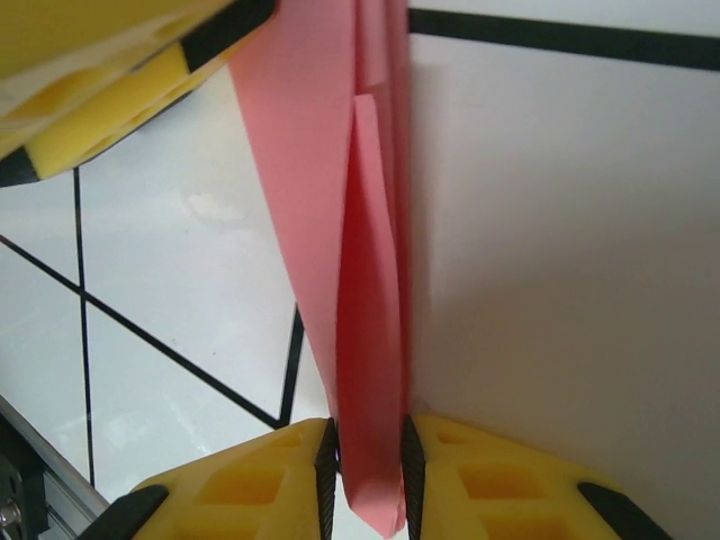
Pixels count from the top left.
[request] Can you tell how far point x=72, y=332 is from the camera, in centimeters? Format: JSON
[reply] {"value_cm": 18}
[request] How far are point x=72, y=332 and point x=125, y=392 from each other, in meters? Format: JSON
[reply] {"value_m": 0.04}
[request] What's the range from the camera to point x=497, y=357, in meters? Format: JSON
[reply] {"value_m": 0.08}
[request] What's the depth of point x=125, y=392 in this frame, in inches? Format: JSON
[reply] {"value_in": 6}
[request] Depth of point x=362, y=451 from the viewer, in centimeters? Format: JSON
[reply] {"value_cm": 9}
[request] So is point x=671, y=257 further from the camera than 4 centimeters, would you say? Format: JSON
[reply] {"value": true}
